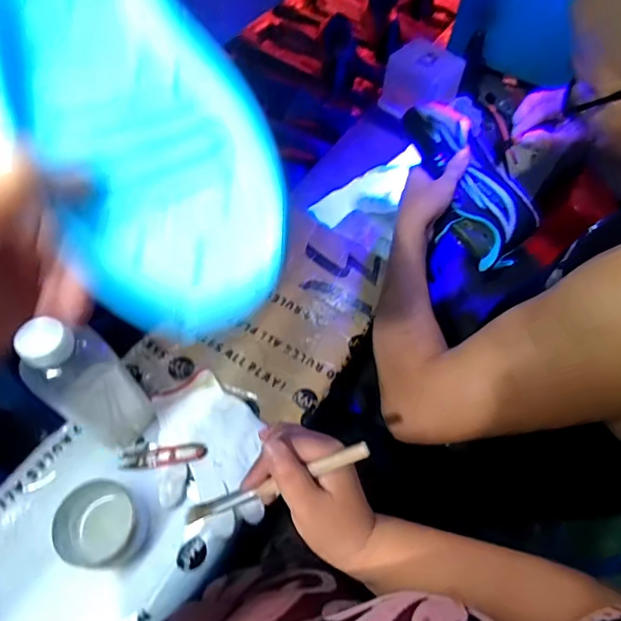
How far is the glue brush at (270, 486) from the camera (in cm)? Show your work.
Edge pixels: (186, 520), (369, 450)
True size across the line of sight ≈ 14.8 cm
Size in the image = √((369 - 186)² + (520 - 450)²) = 196 px
Focal length ≈ 470 px
Distance = focal length · true size / size in the image = 470 · 14.8 / 196 = 35.5 cm
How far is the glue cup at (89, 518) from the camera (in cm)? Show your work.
Edge pixels: (95, 480), (95, 568)
True size across the line of sight ≈ 9.3 cm
Size in the image = 568 - 480 = 88 px
Distance = focal length · true size / size in the image = 470 · 9.3 / 88 = 49.7 cm
